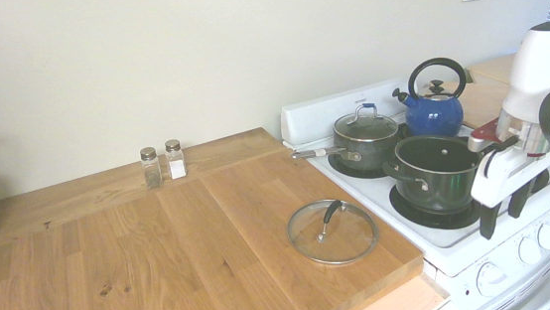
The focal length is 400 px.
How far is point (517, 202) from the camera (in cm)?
69.1
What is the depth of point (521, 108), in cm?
55.8
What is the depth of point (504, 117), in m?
0.59
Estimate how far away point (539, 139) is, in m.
0.56
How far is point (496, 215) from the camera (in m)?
0.62
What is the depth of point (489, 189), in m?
0.57
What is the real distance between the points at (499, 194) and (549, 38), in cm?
22.5
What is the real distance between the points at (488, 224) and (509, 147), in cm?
14.9
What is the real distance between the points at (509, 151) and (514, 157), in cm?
1.3
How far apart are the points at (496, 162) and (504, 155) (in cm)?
2.0
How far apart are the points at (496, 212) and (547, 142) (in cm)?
13.4
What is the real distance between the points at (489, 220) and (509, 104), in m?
0.19
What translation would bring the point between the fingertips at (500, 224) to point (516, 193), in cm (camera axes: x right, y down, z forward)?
2.9, -5.3, 0.3
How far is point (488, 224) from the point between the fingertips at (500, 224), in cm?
6.1
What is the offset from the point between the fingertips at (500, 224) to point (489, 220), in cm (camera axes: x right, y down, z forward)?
-4.3, -1.9, -4.9
